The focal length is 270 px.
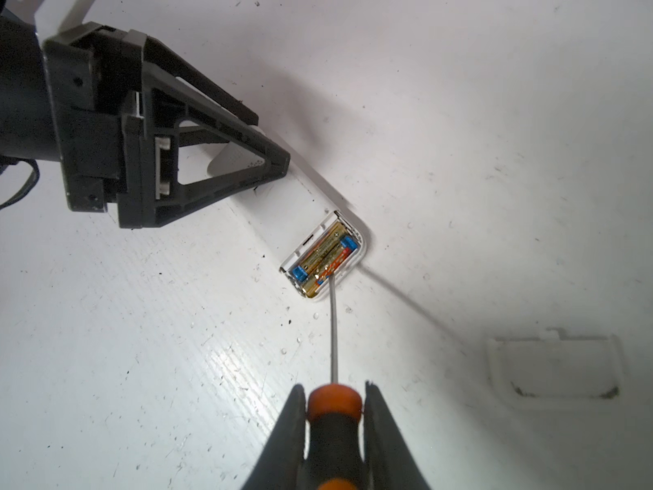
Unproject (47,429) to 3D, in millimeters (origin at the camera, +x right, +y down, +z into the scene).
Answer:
(-208, 128, 215)

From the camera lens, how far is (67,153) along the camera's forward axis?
11.6cm

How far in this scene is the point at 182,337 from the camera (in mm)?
200

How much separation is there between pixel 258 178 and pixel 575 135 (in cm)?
18.7

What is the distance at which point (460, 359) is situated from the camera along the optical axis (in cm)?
14.6

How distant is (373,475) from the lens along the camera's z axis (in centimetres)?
6.9

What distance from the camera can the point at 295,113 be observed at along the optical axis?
218 mm

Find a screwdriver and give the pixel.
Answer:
[333,339]

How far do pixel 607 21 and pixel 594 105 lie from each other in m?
0.06

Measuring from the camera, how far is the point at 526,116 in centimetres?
16.5

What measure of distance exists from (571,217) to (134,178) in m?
0.22

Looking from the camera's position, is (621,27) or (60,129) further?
(621,27)

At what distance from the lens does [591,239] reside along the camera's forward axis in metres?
0.14

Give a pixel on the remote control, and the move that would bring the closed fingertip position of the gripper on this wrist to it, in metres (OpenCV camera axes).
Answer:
(297, 203), offset (-0.021, -0.074, 0.084)

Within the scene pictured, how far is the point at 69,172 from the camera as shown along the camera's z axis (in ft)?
0.39

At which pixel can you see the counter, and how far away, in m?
(496, 127), 0.169 m

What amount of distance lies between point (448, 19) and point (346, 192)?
146mm

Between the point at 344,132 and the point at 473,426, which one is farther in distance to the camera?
the point at 344,132

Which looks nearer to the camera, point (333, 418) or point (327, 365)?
point (333, 418)

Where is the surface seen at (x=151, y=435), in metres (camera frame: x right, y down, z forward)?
(-0.116, 0.118, 0.189)
